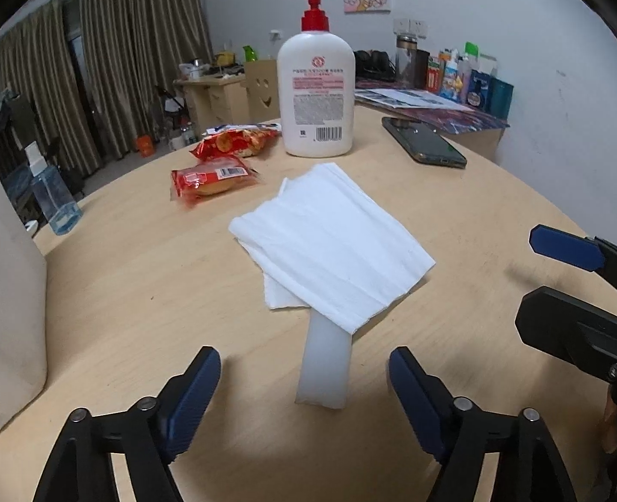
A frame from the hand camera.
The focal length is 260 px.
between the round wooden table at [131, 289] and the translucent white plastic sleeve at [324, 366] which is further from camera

the round wooden table

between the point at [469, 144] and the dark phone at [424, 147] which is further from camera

the point at [469, 144]

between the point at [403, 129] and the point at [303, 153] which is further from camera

the point at [403, 129]

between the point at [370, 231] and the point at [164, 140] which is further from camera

the point at [164, 140]

